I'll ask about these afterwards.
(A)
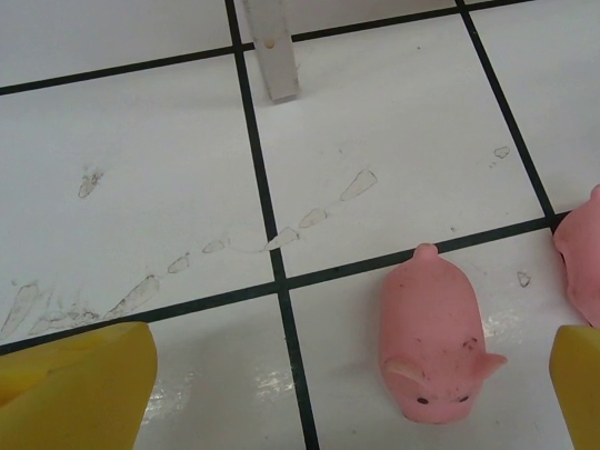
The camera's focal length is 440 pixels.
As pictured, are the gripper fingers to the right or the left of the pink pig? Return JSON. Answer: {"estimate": "left"}
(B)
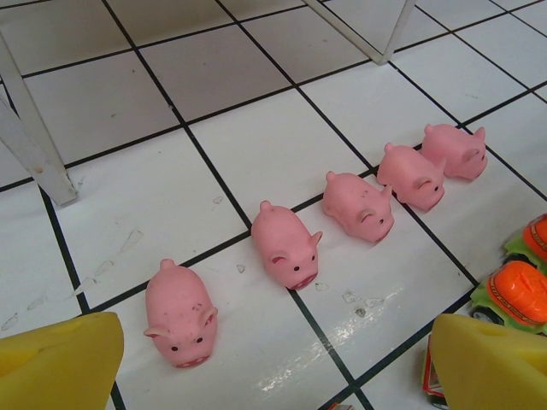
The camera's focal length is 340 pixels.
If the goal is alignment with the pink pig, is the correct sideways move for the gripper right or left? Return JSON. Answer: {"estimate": "left"}
